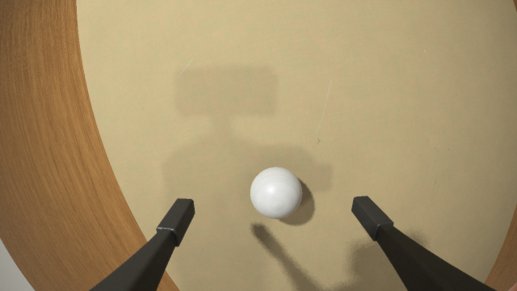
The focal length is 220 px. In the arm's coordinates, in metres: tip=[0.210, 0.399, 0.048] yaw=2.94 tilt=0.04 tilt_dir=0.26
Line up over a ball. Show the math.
Ball: at (275, 192)
Where the gripper would land: (273, 185)
Offset right in the picture ≈ 0.002 m
Offset up in the picture ≈ -0.004 m
Picture right, in the arm's axes = (cos(yaw), sin(yaw)) = (cos(2.94), sin(2.94)) = (-0.980, 0.200)
Picture up, in the arm's axes = (-sin(yaw), cos(yaw)) = (-0.200, -0.980)
Move = offset right · picture right + offset up · picture up = 0.002 · (-0.980, 0.200) + (-0.004) · (-0.200, -0.980) = (-0.001, 0.004) m
Target = tip + move = (0.210, 0.399) + (-0.001, 0.004) = (0.209, 0.403) m
Length of the move = √((-0.001)² + 0.004²) = 0.004 m
Already lined up (within 0.02 m)? 0.004 < 0.02, so yes
